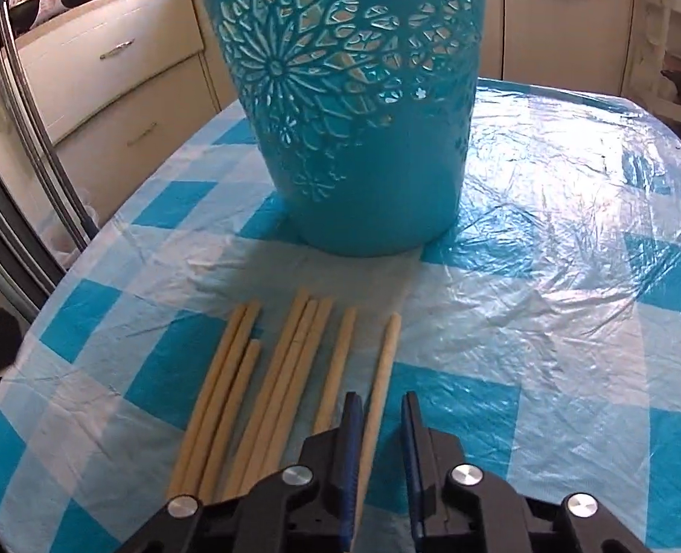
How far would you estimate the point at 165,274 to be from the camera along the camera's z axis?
20.6cm

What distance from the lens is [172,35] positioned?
104.5cm

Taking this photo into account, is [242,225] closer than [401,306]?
No

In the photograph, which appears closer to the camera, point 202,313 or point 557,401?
point 557,401

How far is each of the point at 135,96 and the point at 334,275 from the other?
126.7 cm

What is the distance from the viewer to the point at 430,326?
0.15m

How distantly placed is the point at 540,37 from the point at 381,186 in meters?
1.04

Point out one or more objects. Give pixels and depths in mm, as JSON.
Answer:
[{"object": "chopsticks", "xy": [287, 387], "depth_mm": 136}, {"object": "teal basket", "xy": [347, 92], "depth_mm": 119}]

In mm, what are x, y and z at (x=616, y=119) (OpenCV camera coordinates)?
(256, -161, 261)

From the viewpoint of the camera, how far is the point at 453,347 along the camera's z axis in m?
0.14

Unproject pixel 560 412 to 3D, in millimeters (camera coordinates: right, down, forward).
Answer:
(79, 48, 110)

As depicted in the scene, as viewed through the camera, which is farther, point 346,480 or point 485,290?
point 485,290

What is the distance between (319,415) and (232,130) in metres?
0.30

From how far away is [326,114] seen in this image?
0.418ft

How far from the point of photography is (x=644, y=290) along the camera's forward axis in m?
0.14

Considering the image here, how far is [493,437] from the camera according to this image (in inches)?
4.35

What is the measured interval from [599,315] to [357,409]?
11.5 centimetres

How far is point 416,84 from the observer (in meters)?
0.12
